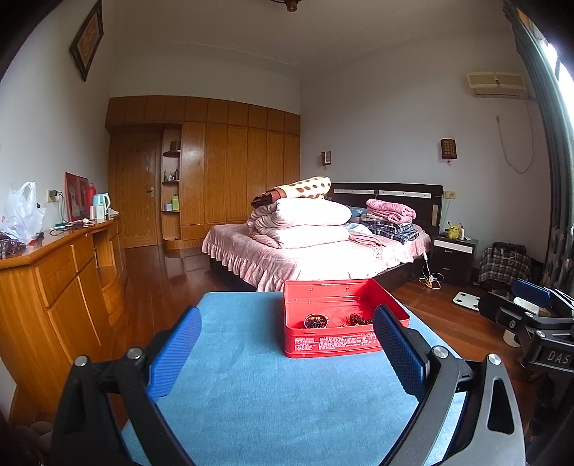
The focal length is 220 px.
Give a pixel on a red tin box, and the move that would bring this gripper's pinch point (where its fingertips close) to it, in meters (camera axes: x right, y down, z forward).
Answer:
(333, 344), offset (0.084, 0.146, 0.233)

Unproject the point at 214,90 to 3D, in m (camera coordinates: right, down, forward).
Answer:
(-1.250, -2.654, 2.968)

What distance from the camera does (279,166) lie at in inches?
156.62

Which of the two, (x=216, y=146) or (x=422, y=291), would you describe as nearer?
(x=422, y=291)

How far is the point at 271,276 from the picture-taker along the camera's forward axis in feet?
4.247

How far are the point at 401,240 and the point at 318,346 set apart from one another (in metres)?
1.734

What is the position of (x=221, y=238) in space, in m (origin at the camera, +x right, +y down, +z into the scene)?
(-0.643, -0.057, 2.094)

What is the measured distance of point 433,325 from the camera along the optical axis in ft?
3.978

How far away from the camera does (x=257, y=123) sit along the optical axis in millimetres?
3544

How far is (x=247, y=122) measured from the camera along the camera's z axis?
3.441 metres

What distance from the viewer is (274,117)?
145.51 inches

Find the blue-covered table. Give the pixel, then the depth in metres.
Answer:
(273, 394), 0.281 metres

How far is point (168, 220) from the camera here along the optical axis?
10.744 feet

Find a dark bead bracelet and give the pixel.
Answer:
(316, 321)

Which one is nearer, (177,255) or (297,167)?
(177,255)

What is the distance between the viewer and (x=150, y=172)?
10.358 feet

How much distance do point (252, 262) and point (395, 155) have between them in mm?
2395

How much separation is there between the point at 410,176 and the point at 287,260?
2203mm

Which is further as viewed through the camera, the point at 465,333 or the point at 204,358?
the point at 465,333

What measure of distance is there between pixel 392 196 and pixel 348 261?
5.870ft
